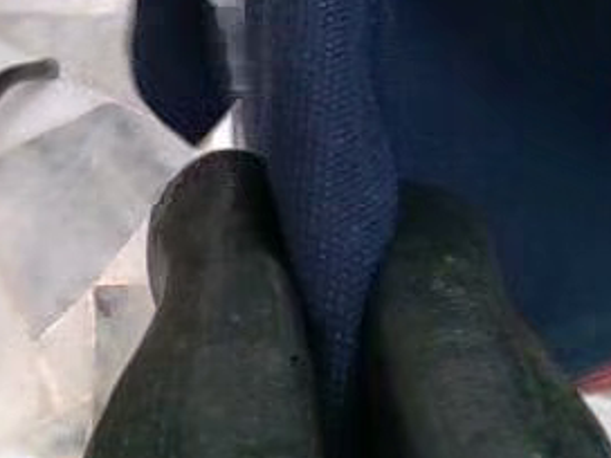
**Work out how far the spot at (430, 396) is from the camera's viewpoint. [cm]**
about 6.2 cm

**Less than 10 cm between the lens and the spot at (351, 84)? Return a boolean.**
true

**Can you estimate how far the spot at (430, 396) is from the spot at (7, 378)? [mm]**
about 837 mm

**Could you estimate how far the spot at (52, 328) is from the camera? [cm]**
about 86.4 cm

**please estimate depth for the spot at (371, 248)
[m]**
about 0.071 m

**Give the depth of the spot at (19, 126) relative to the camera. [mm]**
about 999 mm

